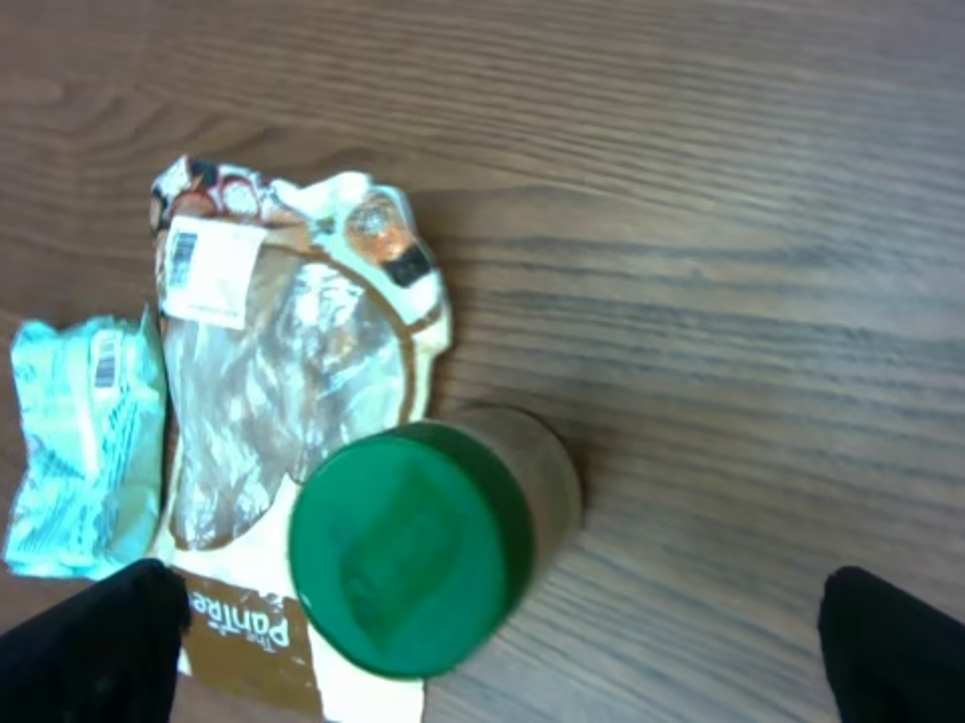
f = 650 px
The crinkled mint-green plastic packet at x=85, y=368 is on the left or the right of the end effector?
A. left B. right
A

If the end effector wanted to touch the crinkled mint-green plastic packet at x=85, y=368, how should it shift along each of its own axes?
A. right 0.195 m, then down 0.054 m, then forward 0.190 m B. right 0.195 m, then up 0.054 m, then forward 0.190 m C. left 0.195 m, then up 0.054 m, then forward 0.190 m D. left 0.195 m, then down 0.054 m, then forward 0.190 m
D

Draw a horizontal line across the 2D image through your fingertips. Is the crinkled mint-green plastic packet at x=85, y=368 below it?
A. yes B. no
B

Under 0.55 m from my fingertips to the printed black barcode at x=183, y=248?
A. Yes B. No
A

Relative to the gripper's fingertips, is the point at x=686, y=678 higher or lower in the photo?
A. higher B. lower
B

